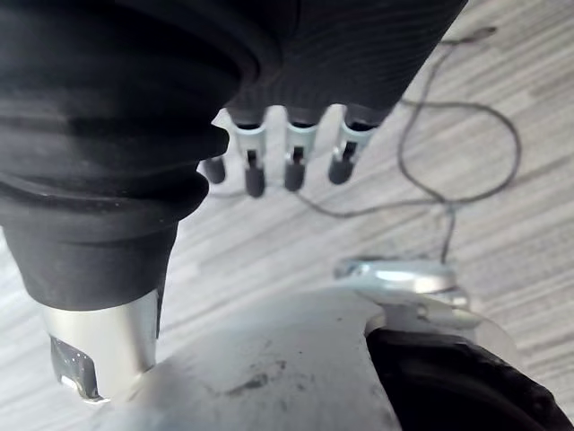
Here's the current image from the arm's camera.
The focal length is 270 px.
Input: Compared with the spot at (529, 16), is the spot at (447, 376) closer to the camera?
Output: Yes.
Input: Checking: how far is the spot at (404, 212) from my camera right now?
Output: 52.0 cm.
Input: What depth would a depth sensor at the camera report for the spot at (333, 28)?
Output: 7.3 cm.
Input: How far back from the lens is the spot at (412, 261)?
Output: 50.7 cm.
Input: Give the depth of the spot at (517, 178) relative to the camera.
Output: 46.8 cm.
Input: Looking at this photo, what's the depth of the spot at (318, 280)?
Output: 56.1 cm.
